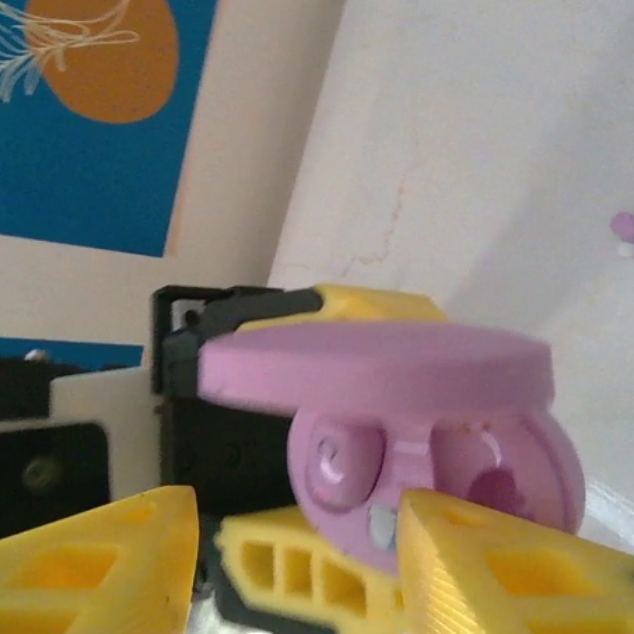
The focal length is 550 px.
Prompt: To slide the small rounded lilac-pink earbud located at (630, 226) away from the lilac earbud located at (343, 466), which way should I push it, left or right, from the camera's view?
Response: right

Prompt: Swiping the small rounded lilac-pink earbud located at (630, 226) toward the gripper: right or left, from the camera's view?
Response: left

